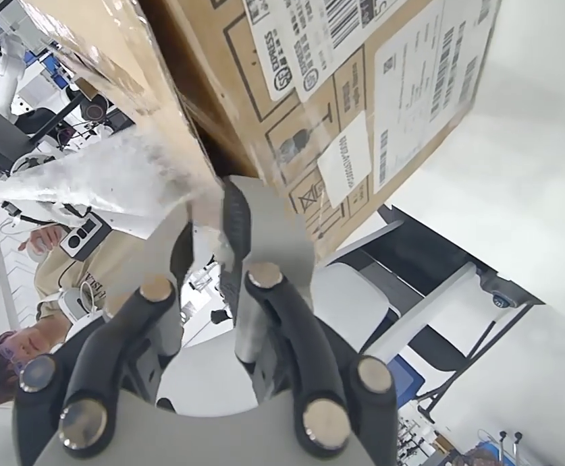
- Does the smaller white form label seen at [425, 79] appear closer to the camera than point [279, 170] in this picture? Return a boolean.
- false
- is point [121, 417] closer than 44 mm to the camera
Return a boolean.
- false
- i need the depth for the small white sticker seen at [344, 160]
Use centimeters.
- Its depth is about 15 cm.
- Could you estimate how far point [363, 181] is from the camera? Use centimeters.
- It's roughly 18 cm from the lens.
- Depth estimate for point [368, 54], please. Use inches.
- Estimated at 4 in.
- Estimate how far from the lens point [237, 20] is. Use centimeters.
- Estimated at 7 cm.
